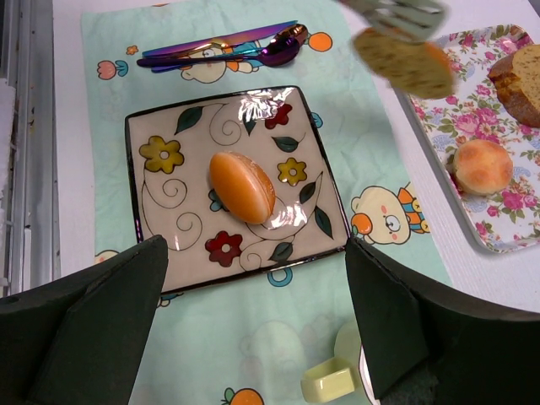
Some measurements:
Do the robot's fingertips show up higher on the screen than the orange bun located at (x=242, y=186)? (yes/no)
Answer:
No
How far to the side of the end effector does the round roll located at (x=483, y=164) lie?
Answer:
23.7 centimeters right
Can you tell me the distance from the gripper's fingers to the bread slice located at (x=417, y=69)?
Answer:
Roughly 25.4 centimeters
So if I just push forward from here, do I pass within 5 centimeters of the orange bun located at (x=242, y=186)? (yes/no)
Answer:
No
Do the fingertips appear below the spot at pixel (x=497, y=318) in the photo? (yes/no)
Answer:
No
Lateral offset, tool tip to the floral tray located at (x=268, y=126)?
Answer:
0.3 centimeters right
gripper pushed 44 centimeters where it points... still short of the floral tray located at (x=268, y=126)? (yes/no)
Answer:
No
